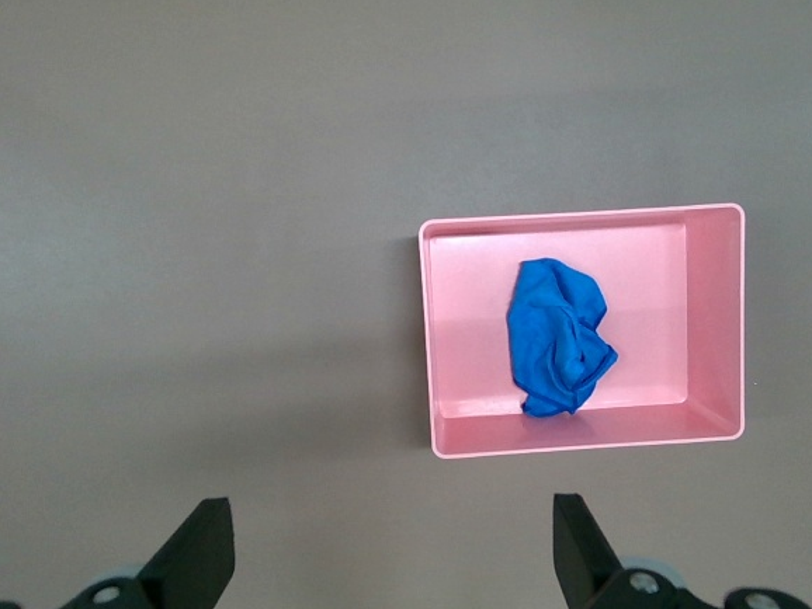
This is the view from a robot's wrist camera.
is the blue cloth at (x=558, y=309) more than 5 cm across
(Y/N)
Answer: Y
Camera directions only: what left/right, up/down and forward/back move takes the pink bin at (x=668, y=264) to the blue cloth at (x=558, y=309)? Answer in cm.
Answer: 13.5 cm to the left, 5.2 cm down, 3.3 cm back
